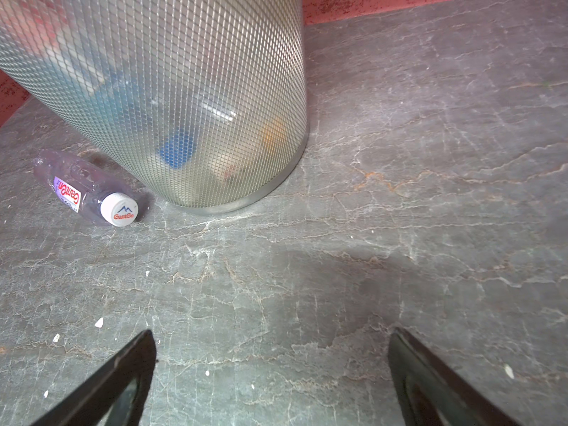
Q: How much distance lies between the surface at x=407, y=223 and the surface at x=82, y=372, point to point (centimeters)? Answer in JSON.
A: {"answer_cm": 31.4}
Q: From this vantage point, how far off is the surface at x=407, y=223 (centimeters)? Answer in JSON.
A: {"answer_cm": 21.6}
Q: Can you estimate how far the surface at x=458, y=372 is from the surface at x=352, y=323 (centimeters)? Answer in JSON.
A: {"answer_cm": 6.7}
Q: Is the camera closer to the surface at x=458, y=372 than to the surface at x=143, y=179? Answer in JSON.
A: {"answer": true}
